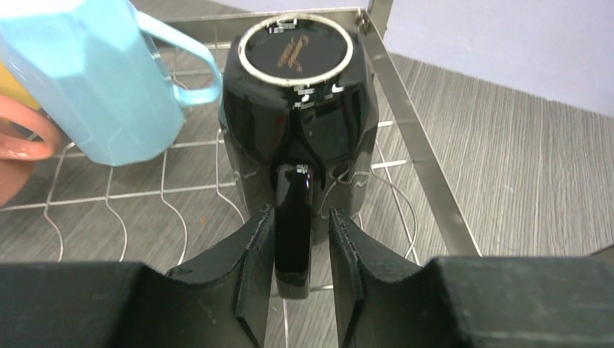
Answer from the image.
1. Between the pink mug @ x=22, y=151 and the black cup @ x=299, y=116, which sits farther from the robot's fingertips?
pink mug
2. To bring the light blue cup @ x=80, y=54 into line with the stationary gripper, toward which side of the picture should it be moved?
right
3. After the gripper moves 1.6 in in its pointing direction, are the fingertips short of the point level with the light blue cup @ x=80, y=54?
Yes.
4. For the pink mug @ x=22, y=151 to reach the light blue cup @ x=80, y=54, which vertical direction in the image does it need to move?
up
